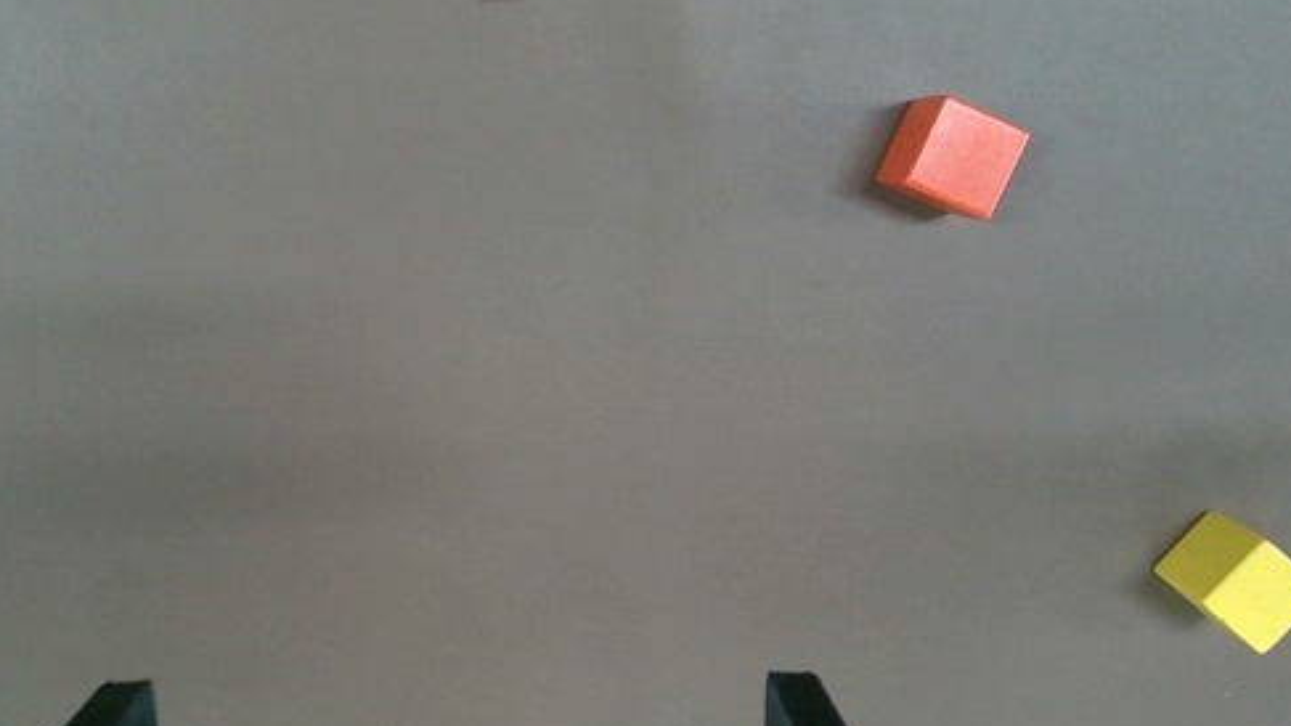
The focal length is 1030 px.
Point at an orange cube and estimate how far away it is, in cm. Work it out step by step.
Location: (953, 157)
Opposite edges: (898, 132), (1007, 180)
Size in the image = √((1007 - 898)² + (180 - 132)²) = 119 px
Actual size ≈ 6.0 cm
Distance = focal length · actual size / size in the image = 1030 · 6.0 / 119 = 51.9 cm
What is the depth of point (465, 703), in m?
0.614
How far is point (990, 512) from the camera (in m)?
0.596
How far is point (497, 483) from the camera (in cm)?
59.2
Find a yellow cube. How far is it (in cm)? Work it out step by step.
Location: (1223, 568)
Opposite edges: (1212, 615), (1268, 544)
Size in the image = √((1268 - 1212)² + (615 - 544)²) = 90 px
Actual size ≈ 4.8 cm
Distance = focal length · actual size / size in the image = 1030 · 4.8 / 90 = 54.9 cm
